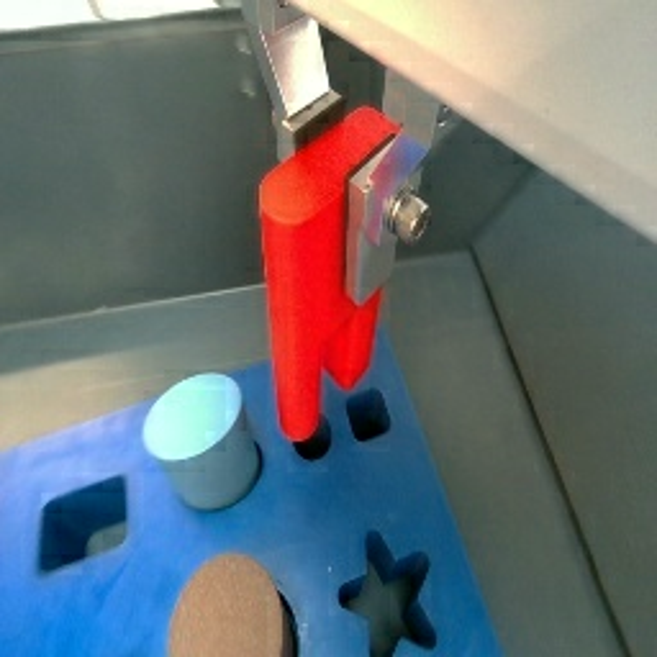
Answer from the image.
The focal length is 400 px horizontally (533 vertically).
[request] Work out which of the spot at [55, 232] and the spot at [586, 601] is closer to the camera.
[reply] the spot at [586, 601]
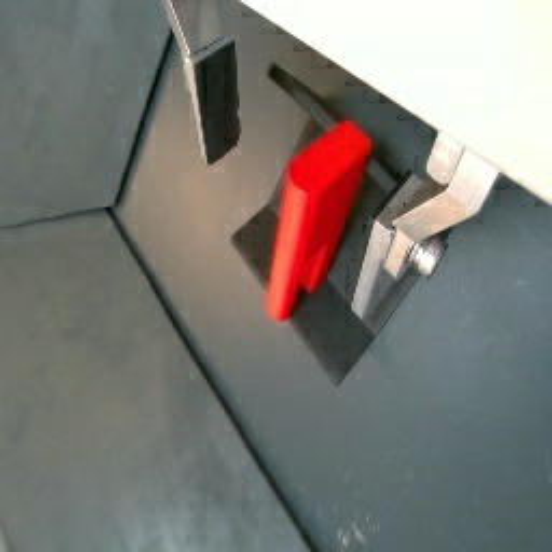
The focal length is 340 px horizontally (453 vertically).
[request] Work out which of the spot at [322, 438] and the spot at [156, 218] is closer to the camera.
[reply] the spot at [322, 438]
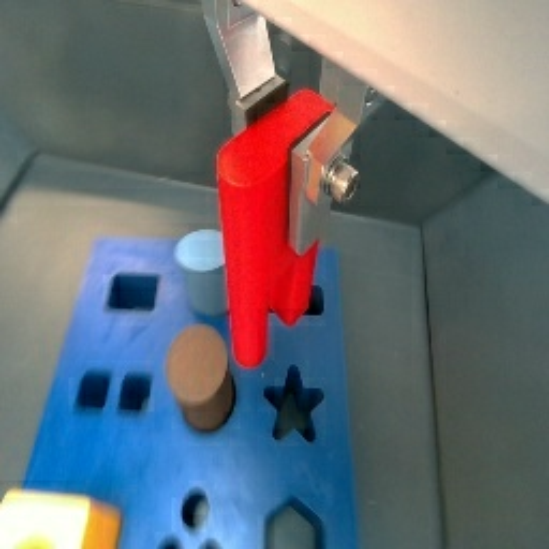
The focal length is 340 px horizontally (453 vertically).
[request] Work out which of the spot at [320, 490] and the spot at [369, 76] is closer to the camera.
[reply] the spot at [369, 76]
